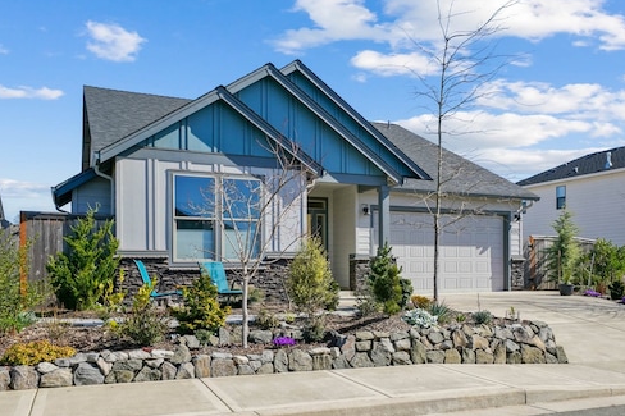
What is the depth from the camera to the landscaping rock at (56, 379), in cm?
708.2
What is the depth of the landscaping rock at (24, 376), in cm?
696.1
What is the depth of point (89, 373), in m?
7.215
